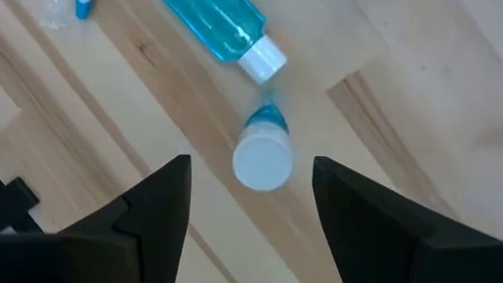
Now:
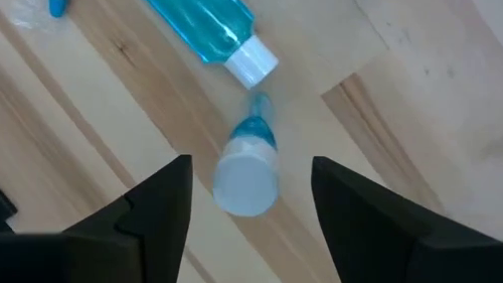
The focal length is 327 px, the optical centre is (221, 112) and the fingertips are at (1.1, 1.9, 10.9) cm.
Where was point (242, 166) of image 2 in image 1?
[261, 146]
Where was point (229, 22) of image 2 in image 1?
[243, 24]
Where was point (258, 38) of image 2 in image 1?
[268, 38]
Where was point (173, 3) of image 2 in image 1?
[191, 7]
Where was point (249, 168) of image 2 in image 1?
[267, 148]
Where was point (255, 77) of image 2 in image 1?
[265, 73]
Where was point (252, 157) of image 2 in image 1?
[269, 138]
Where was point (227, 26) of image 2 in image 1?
[241, 27]
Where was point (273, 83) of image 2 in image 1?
[282, 79]
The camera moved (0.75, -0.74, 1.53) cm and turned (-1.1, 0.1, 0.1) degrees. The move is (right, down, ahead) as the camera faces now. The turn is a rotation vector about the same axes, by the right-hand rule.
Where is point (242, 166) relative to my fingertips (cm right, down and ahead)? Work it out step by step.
In image 1: (261, 146)
Lens distortion: small
With the camera's turn undone = (261, 146) rotated by (1.1, -0.1, -0.1) degrees = (260, 140)
Disparity in y = 140 − 166 = -26 px
Pixels from centre = 140 − 112 = 28 px
Depth = (focal length × move down − pixels from centre × move ahead) ÷ disparity = (327 × (-0.74) − 28 × 1.53) ÷ (-26) = (-241.98 − 42.84) ÷ (-26) = -284.82 ÷ (-26) = 11.0 cm
Right of the camera = (x − centre x) × depth ÷ focal length = (242 − 221) × 11.0 ÷ 327 = 0.7 cm
Down from the camera = (y − centre y) × depth ÷ focal length = (166 − 112) × 11.0 ÷ 327 = 1.8 cm
Offset = (right, down, depth) − fingertips = (0.7, 1.8, 11.0) − (1.1, 1.9, 10.9) = (-0.4, -0.1, 0.1) cm
Would closing now pinch that exact spot? yes
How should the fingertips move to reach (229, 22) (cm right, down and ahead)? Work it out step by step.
In image 1: (243, 24)
Lens distortion: small
With the camera's turn undone = (243, 24) rotated by (1.1, -0.1, -0.1) degrees = (242, 17)
Disparity in x = 242 − 229 = 13 px
Pixels from centre = 242 − 221 = 21 px
Depth = (focal length × move right − pixels from centre × move ahead) ÷ disparity = (327 × 0.75 − 21 × 1.53) ÷ 13 = (245.25 − 32.13) ÷ 13 = 213.12 ÷ 13 = 16.4 cm
Right of the camera = (x − centre x) × depth ÷ focal length = (229 − 221) × 16.4 ÷ 327 = 0.4 cm
Down from the camera = (y − centre y) × depth ÷ focal length = (22 − 112) × 16.4 ÷ 327 = -4.5 cm
Offset = (right, down, depth) − fingertips = (0.4, -4.5, 16.4) − (1.1, 1.9, 10.9) = (-0.7, -6.4, 5.5) cm
Would closing now pinch that exact spot? no
